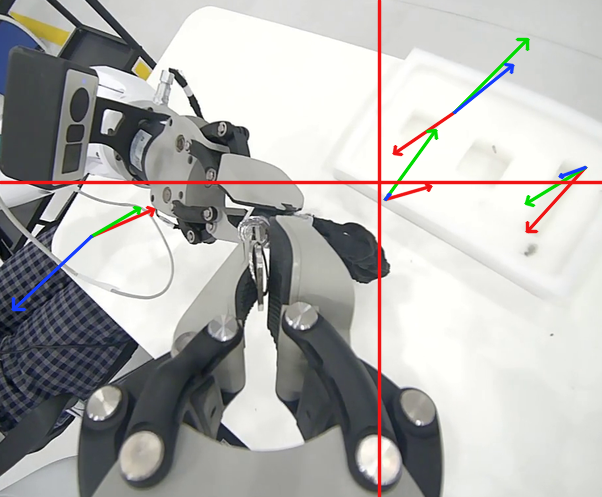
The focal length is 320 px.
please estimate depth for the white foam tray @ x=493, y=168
Around 0.401 m.
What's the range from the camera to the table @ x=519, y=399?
I'd estimate 0.379 m.
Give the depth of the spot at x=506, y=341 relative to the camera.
Its depth is about 0.393 m.
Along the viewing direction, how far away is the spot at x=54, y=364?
It's 0.586 m away.
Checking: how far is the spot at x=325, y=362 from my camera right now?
Approximately 0.076 m.
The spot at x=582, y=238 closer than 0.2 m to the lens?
no
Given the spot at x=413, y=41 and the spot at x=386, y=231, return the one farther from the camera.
The spot at x=413, y=41 is the more distant one.
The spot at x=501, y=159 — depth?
That's 0.400 m.
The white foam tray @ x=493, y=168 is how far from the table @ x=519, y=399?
About 0.276 m, straight-line.
